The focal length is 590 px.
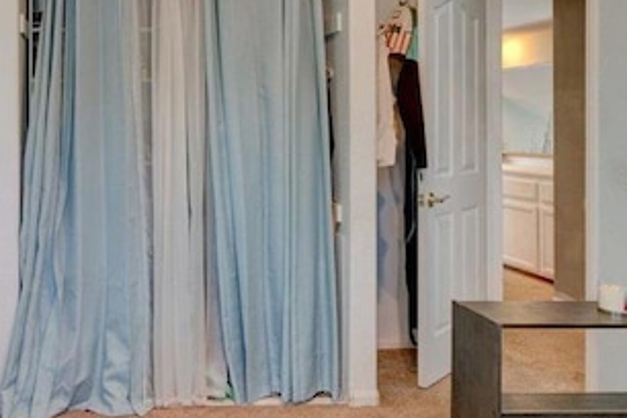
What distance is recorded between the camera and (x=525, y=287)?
5.11 m

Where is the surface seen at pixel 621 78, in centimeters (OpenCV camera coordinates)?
(116, -52, 254)

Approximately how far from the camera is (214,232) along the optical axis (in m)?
2.63

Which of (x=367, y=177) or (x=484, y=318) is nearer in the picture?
(x=484, y=318)

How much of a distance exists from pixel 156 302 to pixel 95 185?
0.58 meters

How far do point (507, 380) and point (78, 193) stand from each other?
2.22 m

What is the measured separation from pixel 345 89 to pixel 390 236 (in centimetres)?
104

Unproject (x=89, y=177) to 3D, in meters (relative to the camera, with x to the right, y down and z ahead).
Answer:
(-0.97, -0.13, 2.40)

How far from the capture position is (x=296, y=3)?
8.53ft

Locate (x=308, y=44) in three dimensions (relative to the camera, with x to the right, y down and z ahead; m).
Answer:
(-0.03, -0.75, 2.66)

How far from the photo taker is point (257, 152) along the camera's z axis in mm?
2613

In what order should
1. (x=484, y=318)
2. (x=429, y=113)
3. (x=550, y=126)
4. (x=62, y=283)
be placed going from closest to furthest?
1. (x=484, y=318)
2. (x=62, y=283)
3. (x=429, y=113)
4. (x=550, y=126)

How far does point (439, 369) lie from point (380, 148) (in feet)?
3.62

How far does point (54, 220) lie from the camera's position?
237cm

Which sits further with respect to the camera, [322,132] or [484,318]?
[322,132]

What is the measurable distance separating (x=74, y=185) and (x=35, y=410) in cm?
94

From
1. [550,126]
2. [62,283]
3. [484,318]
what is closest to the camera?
[484,318]

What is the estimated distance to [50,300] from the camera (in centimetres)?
240

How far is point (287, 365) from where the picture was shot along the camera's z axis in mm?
2700

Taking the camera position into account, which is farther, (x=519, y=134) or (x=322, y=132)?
(x=519, y=134)

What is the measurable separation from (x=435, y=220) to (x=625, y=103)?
2.94 feet

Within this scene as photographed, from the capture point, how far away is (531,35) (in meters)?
5.81

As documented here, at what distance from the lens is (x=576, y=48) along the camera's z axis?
4428mm
